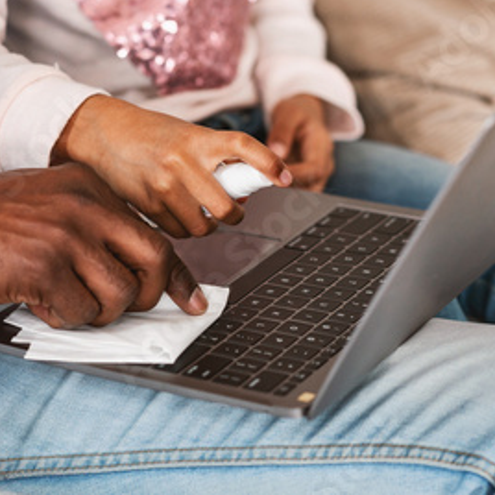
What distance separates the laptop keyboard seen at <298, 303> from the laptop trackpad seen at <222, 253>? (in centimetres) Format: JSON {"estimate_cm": 13}
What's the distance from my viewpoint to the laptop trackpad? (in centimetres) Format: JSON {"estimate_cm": 125}
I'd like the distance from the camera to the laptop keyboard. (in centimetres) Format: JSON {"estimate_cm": 114}
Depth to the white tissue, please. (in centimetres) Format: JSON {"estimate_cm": 107}
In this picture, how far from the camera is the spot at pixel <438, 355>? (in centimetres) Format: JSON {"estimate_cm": 109}
